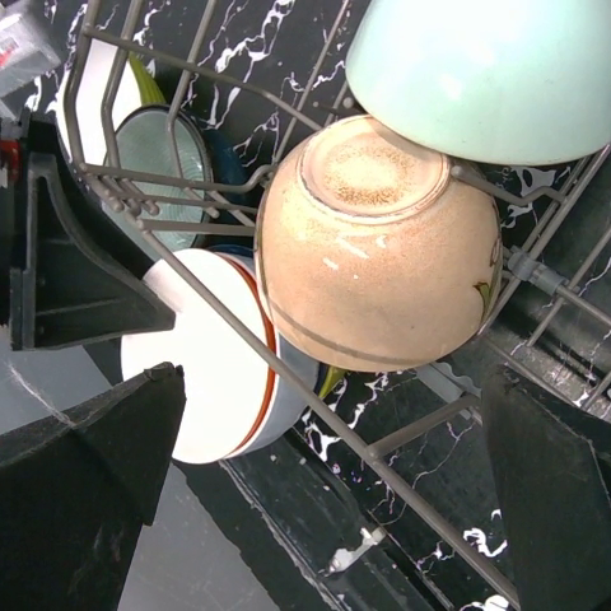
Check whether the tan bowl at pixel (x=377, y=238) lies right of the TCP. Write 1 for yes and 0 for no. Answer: 1
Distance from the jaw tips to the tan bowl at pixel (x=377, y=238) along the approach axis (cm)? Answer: Approx. 6.6 cm
